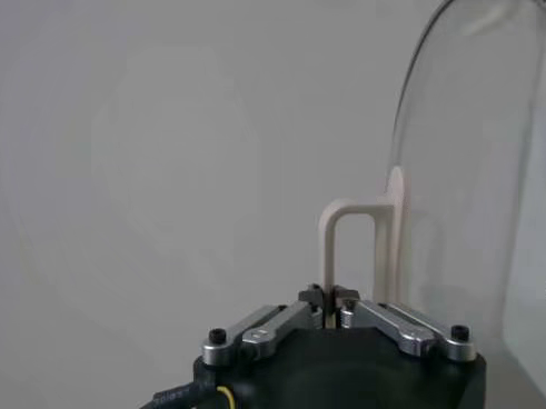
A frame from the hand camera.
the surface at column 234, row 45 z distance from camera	21.2 inches
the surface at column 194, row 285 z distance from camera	24.6 inches
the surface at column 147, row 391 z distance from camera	26.6 inches
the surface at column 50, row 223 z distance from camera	25.1 inches
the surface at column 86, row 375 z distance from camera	26.9 inches
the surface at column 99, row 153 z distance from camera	23.7 inches
